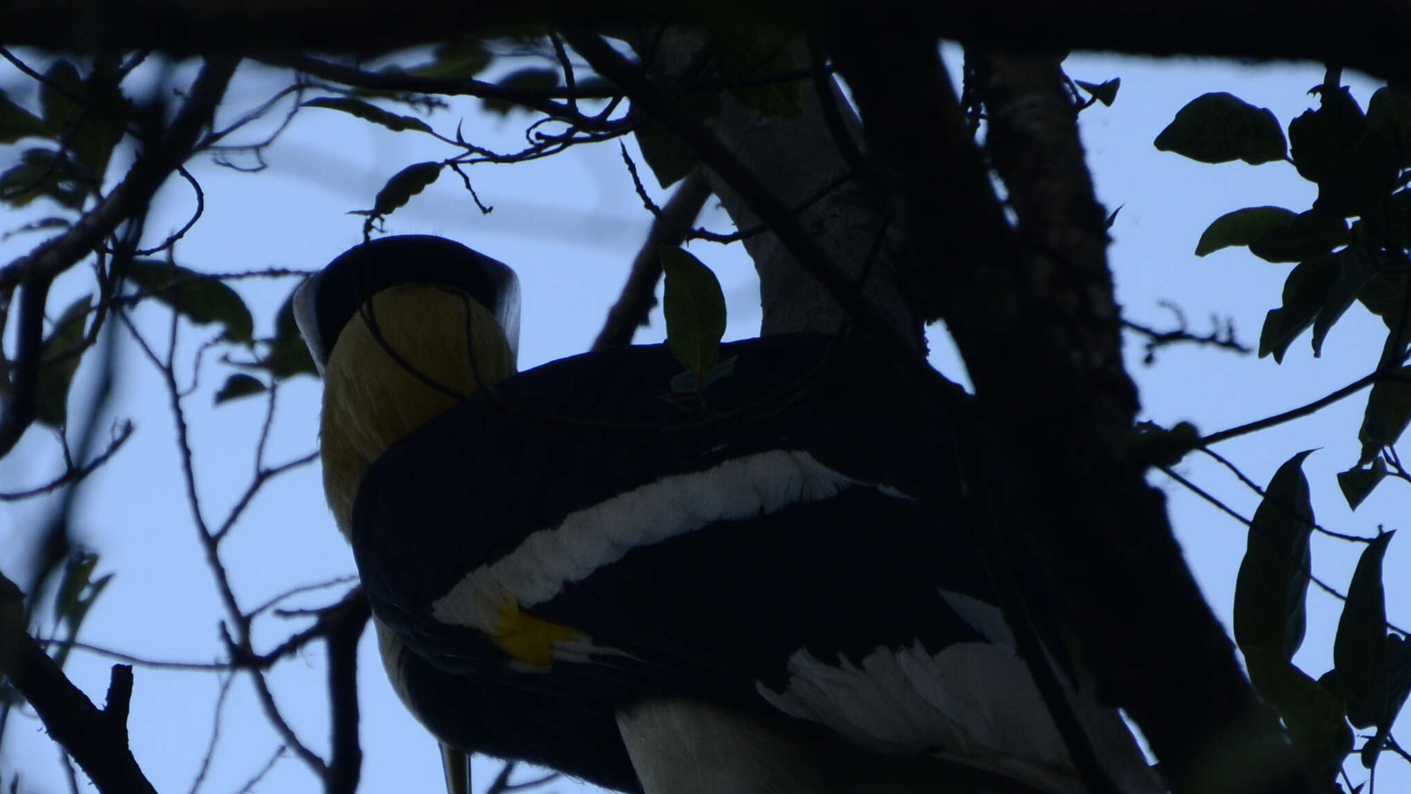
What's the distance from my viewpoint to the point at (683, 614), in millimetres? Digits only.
2740
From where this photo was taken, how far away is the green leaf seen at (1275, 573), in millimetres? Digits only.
1937
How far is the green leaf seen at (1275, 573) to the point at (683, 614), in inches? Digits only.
33.4
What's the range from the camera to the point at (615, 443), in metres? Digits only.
2.829
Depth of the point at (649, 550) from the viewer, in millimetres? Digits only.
2793
